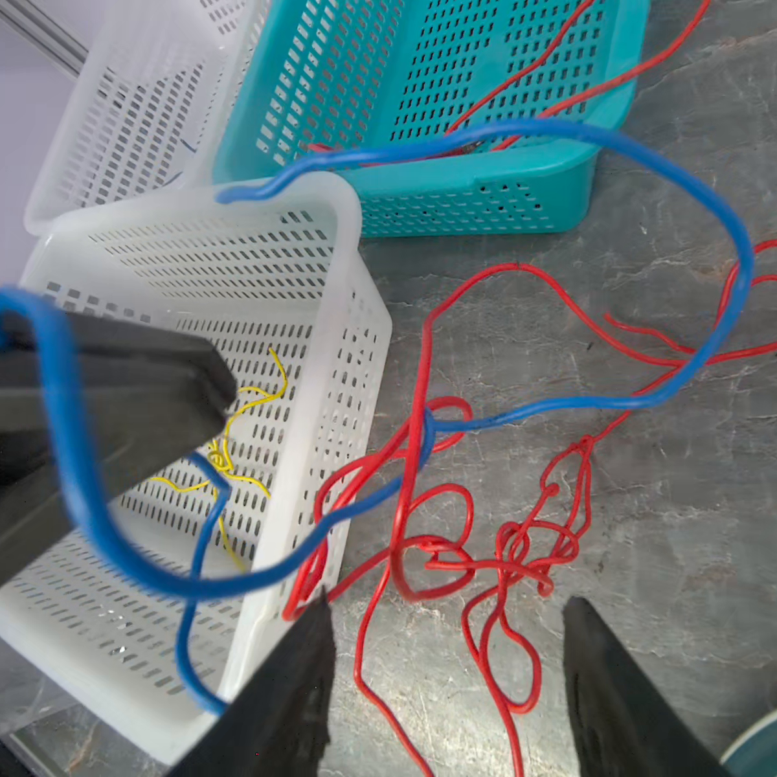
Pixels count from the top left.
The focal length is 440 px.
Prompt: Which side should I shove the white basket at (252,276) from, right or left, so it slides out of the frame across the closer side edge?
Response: Right

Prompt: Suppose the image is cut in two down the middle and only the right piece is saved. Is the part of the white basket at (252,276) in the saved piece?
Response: No

